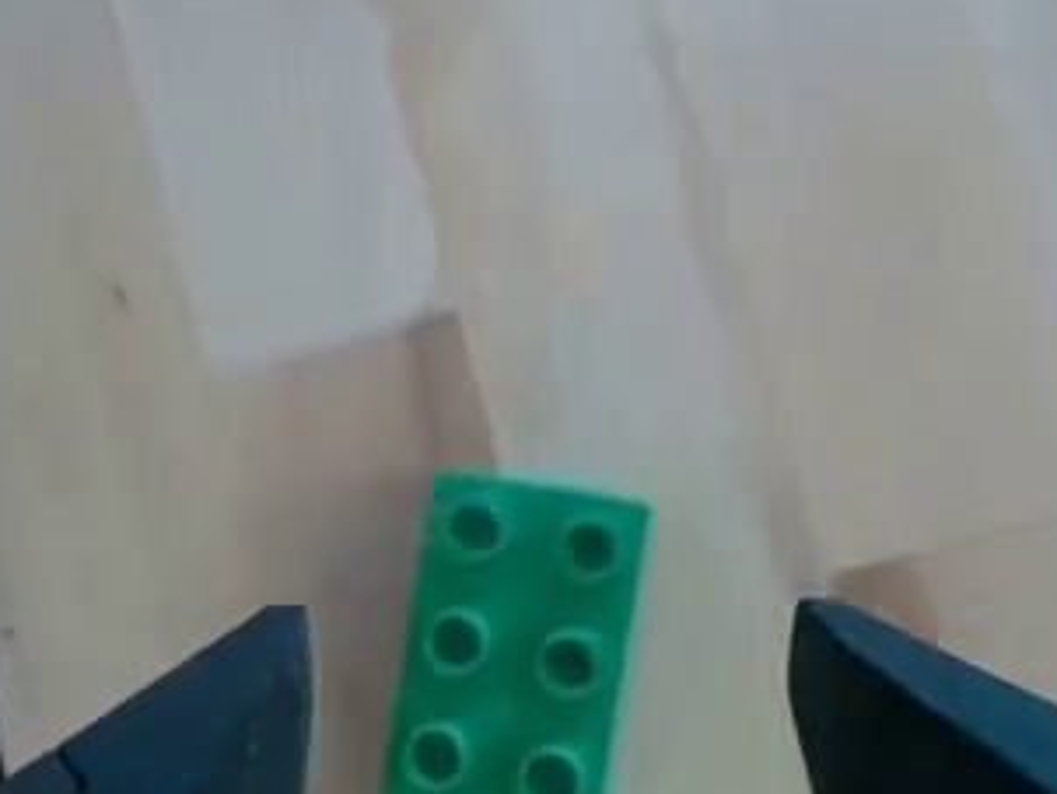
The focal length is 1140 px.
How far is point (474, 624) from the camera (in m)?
0.157
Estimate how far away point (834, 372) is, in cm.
17.6
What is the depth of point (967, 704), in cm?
8.1
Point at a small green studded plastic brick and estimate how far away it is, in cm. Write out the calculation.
Position in the image: (505, 708)
Endpoints: (395, 689), (616, 725)
Apparent size = √((616 - 395)² + (725 - 689)²) = 224 px
Actual size ≈ 3.1 cm
Distance from the camera = focal length × actual size / apparent size = 1140 × 3.1 / 224 = 15.8 cm
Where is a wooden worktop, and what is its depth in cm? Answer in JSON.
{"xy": [995, 239], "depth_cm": 17.4}
